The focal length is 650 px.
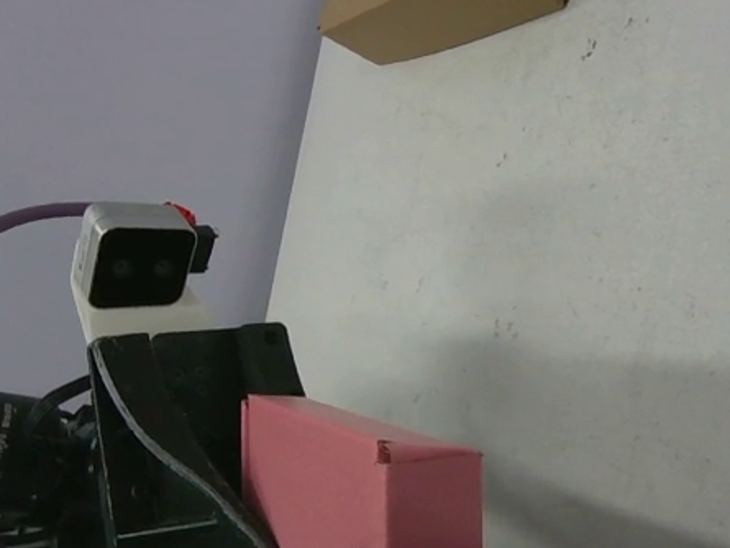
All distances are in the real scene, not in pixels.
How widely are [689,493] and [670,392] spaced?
0.035 meters

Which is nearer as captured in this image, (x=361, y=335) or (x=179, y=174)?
(x=361, y=335)

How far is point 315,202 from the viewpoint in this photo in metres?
0.567

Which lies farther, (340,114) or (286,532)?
(340,114)

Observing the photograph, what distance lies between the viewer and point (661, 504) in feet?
0.710

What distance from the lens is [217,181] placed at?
2.543ft

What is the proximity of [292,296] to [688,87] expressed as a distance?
40.5 centimetres

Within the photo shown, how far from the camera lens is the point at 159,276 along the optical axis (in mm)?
277

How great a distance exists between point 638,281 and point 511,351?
0.262 feet

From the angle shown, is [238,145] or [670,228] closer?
[670,228]

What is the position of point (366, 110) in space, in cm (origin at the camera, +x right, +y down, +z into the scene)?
(0.2, -12.4, 49.8)

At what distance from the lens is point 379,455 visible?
0.118 m

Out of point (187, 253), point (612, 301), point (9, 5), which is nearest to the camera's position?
point (612, 301)

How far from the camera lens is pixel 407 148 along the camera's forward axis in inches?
16.91

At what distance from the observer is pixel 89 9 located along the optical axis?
709 mm

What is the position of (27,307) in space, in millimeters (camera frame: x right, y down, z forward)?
(-354, 36, 707)

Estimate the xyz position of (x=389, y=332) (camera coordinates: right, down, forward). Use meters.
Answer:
(0.016, 0.037, 0.413)

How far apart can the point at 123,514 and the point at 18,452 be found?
0.295ft

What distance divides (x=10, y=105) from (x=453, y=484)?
713 mm

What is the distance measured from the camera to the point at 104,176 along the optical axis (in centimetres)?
72.6

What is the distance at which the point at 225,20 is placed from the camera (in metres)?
0.764

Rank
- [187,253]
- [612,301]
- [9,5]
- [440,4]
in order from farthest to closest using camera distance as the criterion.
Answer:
[9,5] → [440,4] → [187,253] → [612,301]

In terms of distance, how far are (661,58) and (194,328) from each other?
0.726 feet
